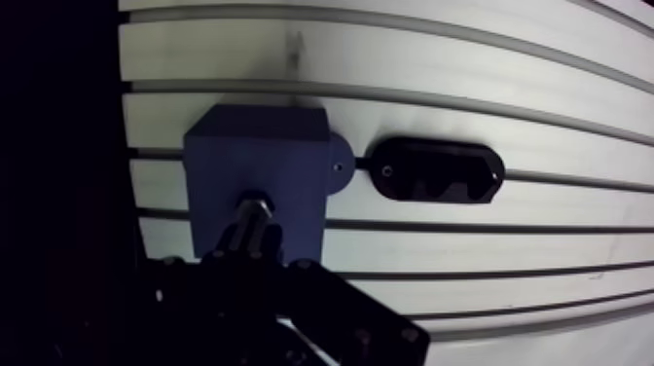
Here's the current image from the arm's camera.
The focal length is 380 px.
- How far off is the spot at 537,111 from whoever took this picture? Roughly is fine.
- 253 millimeters.
- Depth estimate for the spot at 477,52, please. Roughly is fine.
- 227 millimeters.
- Does the spot at 445,298 sit beyond the 200 millimeters mark from the camera?
- Yes.
- From the camera's point of view, is the spot at 516,296 or the spot at 214,25 farther away?
- The spot at 516,296.
- The spot at 374,70 closer than 430 millimeters to the lens?
- Yes.
